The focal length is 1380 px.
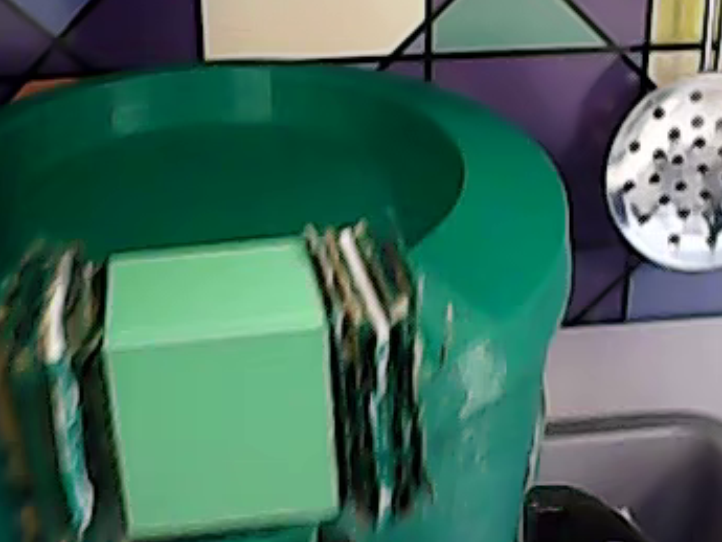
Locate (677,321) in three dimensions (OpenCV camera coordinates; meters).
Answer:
(0.090, 0.014, 0.386)

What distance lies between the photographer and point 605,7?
1.044 ft

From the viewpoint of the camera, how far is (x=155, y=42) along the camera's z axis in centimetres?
30.8

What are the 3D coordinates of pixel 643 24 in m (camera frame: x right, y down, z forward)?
(0.067, -0.059, 0.322)

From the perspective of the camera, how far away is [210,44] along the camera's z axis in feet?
1.015

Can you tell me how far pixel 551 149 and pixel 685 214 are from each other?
36 mm

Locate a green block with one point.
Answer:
[220, 386]

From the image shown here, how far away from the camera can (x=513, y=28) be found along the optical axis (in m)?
0.318

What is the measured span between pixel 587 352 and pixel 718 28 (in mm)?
96

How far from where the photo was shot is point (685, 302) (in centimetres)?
38.1

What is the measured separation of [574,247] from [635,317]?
0.115ft

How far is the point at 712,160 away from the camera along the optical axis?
326mm

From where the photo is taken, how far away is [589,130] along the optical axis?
33.5 centimetres

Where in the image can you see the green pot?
[474, 335]

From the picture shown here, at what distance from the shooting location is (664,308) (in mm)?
381

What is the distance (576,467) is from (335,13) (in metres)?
0.119
